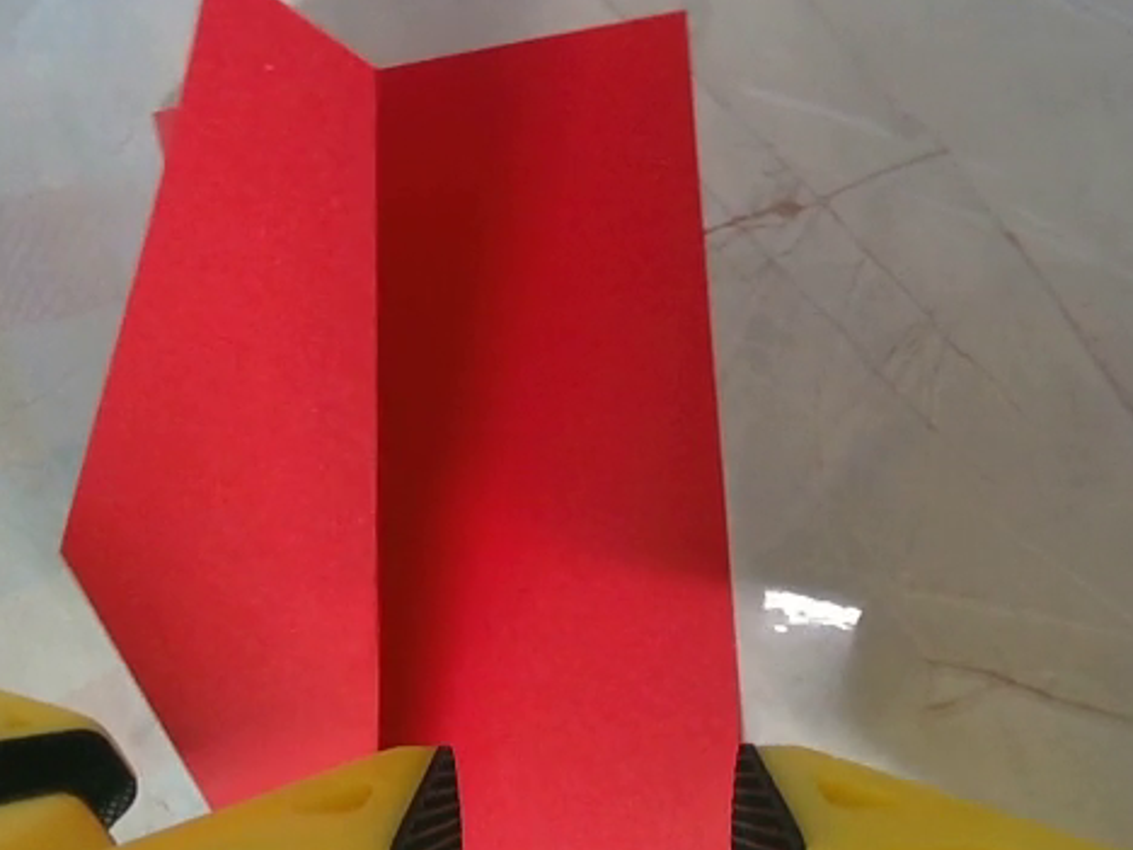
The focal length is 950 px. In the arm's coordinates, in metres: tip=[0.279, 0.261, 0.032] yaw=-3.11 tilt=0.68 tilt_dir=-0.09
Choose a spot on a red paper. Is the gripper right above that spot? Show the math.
Red paper: at (550, 611)
Going straight down, the gripper lands at: (711, 686)
Gap right in the image ≈ -0.023 m
Gap up in the image ≈ 0.002 m
Image right, in the arm's axes = (cos(yaw), sin(yaw)) = (cos(-3.11), sin(-3.11)) = (-1.000, -0.032)
Image up, in the arm's axes = (-sin(yaw), cos(yaw)) = (0.032, -1.000)
Move = gap right × image right + gap up × image up = -0.023 × (-1.000, -0.032) + 0.002 × (0.032, -1.000) = (0.023, -0.001) m
Goal = tip + move = (0.279, 0.261) + (0.023, -0.001) = (0.302, 0.260) m
Length of the move = √(0.023² + (-0.001)²) = 0.023 m
Lined up (within 0.02 m)? 0.023 ≥ 0.02, so no
